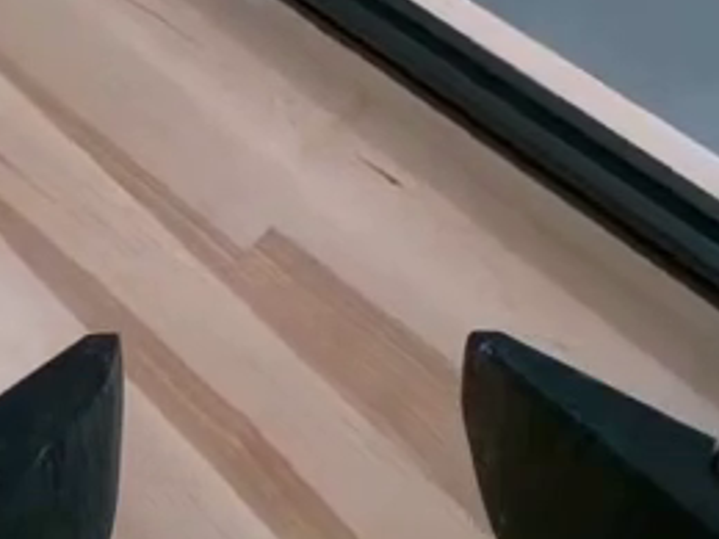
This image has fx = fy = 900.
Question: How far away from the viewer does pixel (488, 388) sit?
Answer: It's roughly 10.1 cm from the lens.

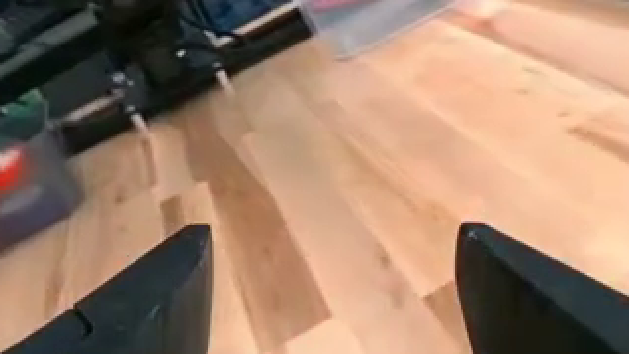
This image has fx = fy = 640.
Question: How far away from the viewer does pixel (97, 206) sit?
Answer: It's roughly 57.9 cm from the lens.

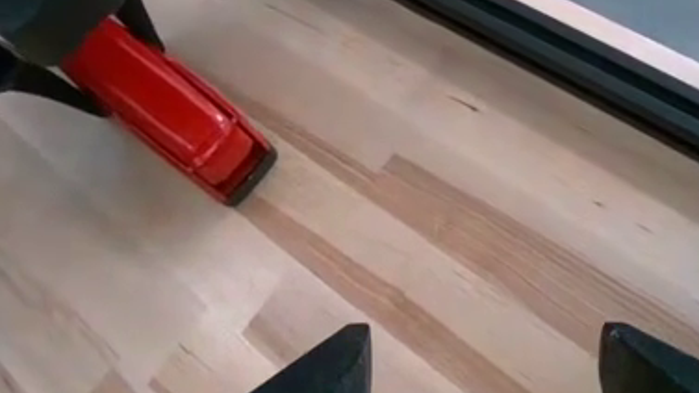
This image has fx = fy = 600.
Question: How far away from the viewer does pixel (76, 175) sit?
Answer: It's roughly 35.9 cm from the lens.

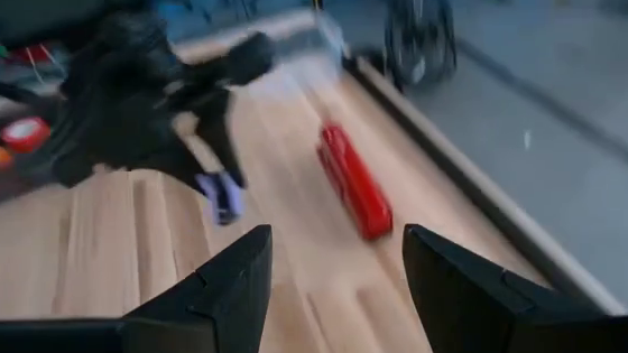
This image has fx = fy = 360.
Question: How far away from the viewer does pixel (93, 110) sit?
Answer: It's roughly 22.1 cm from the lens.

